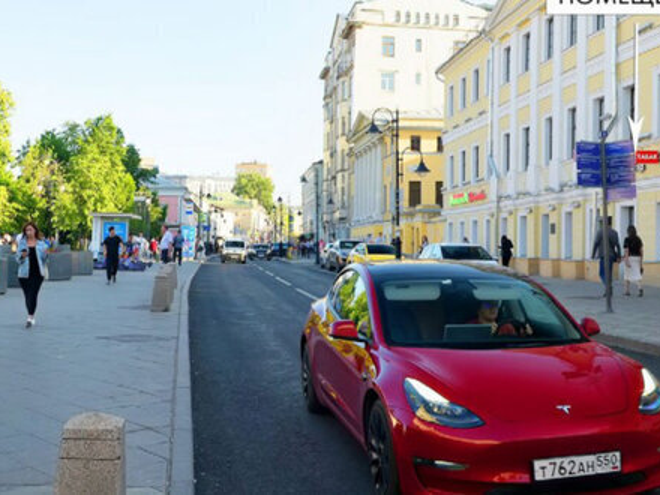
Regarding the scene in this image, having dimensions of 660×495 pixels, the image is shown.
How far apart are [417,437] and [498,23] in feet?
120

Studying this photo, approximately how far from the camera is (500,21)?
39.0 m

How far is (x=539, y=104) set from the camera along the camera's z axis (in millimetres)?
35165

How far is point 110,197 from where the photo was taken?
6526 cm

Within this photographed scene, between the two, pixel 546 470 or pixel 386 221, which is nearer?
pixel 546 470

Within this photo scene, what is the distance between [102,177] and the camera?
64.2 meters

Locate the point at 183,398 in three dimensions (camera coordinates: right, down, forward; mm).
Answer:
(-1244, 1281, 7634)

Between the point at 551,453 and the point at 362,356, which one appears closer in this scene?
the point at 551,453

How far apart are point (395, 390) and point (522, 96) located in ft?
110

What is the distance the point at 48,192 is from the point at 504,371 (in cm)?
6259

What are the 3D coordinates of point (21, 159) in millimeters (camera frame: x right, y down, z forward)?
(-22914, -6540, 65599)

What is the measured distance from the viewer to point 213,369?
32.6 feet

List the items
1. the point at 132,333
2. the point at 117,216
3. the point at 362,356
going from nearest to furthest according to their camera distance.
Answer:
the point at 362,356
the point at 132,333
the point at 117,216

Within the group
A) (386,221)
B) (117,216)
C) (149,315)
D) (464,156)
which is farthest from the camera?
(386,221)

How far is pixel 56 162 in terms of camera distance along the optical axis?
67658 millimetres

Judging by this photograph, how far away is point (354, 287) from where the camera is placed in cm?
661

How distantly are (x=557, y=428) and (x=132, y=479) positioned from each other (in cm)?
232

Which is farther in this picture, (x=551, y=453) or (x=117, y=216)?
(x=117, y=216)

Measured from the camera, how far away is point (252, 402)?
7.94 m

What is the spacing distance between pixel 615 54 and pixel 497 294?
2488 cm

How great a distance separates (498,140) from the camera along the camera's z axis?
3994cm

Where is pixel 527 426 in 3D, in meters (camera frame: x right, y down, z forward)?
(0.93, 0.86, 4.48)

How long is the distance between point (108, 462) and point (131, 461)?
1818mm
